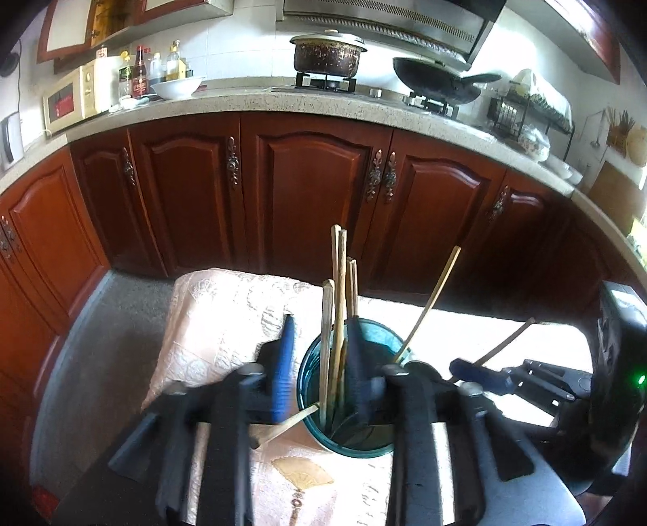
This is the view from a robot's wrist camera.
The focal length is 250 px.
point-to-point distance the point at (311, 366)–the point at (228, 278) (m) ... 0.213
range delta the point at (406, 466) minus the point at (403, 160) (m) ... -0.561
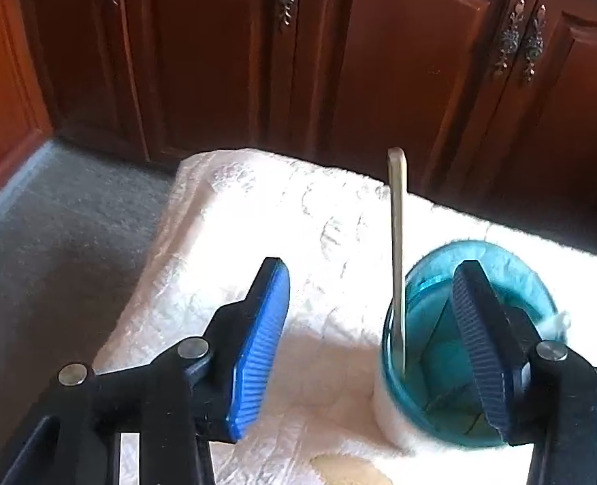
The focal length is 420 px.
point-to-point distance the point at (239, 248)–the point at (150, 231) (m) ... 0.769
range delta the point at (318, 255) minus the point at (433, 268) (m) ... 0.128
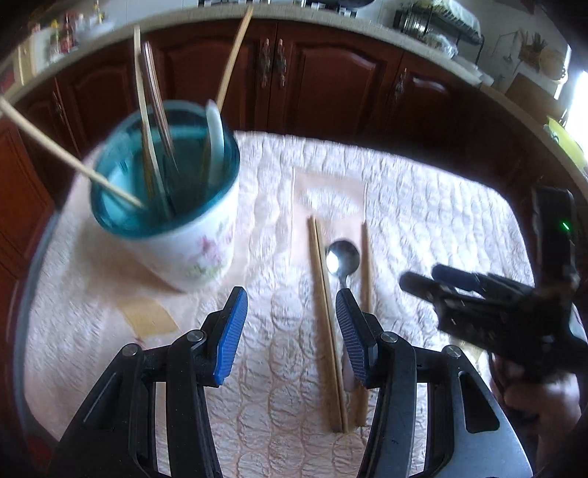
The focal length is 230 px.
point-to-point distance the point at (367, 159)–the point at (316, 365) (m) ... 0.265
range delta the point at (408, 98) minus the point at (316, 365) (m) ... 0.435
